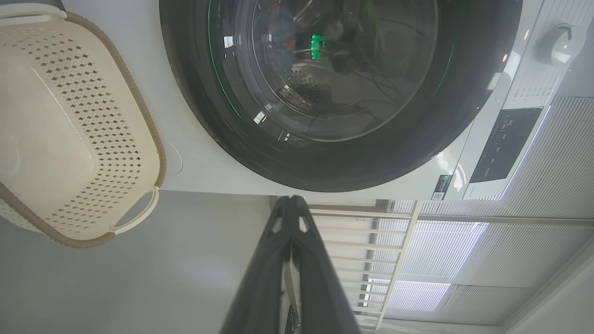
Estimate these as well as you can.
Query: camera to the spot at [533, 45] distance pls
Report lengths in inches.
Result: Approximately 10.7 in
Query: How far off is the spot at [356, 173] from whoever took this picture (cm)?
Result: Approximately 39.1 cm
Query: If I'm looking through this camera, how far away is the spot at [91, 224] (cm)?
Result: Approximately 33.0 cm
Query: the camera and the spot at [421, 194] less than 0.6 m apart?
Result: Yes
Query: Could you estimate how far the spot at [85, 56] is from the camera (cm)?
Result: Approximately 32.0 cm
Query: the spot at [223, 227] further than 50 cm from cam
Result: Yes
